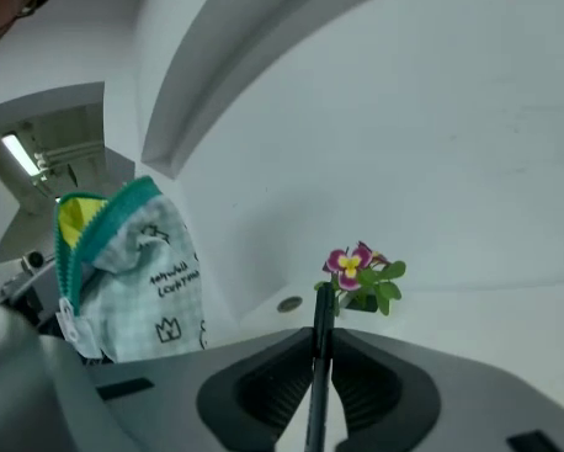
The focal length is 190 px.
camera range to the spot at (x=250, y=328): 41.0 cm
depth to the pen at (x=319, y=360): 9.7 cm
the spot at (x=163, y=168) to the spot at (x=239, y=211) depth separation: 38.3 cm
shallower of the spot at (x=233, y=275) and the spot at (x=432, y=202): The spot at (x=432, y=202)
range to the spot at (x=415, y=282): 29.2 cm
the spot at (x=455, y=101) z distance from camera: 17.4 cm
